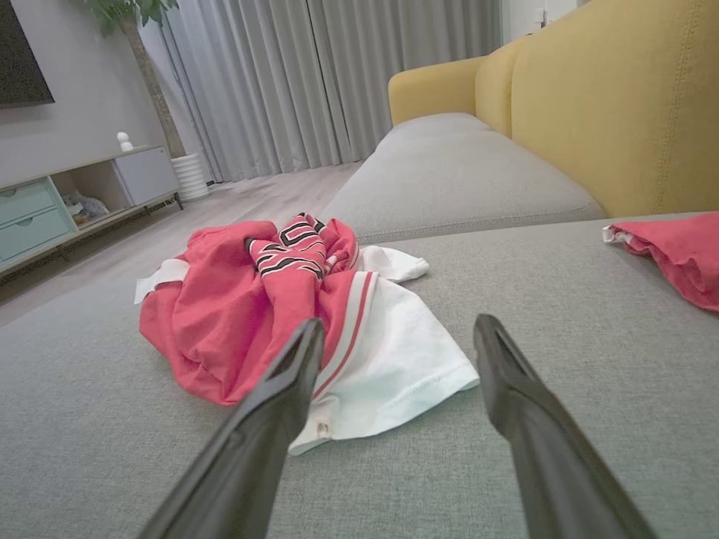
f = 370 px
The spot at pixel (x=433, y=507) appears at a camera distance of 0.161 m.
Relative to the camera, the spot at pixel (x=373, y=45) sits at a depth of 3.362 m.
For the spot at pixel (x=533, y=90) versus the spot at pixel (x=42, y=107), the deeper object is the spot at pixel (x=42, y=107).
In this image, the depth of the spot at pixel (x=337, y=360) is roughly 0.219 m.
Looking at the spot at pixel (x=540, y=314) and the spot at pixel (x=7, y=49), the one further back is the spot at pixel (x=7, y=49).
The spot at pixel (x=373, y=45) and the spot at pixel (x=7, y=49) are 2.498 m apart.
